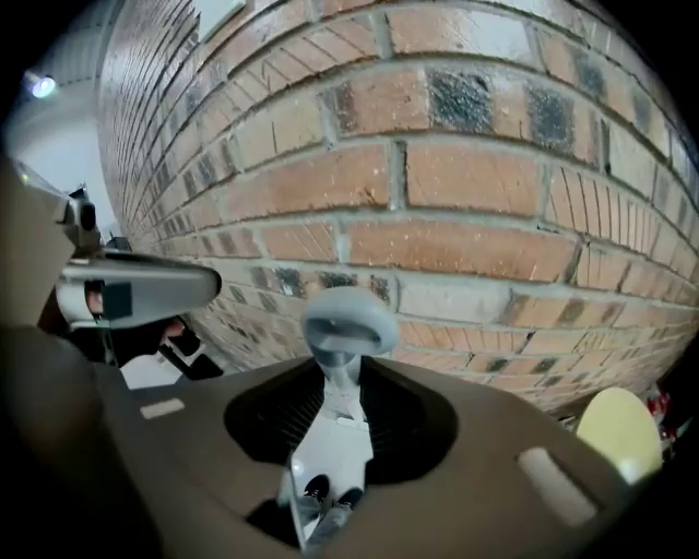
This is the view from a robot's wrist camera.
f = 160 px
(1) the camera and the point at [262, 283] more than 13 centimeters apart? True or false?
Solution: true
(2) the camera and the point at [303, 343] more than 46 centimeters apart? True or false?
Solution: false
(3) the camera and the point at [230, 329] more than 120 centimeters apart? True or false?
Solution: false
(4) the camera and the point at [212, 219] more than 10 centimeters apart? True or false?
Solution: true
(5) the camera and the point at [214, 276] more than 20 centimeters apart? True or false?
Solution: false
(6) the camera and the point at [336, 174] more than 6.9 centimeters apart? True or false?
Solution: true
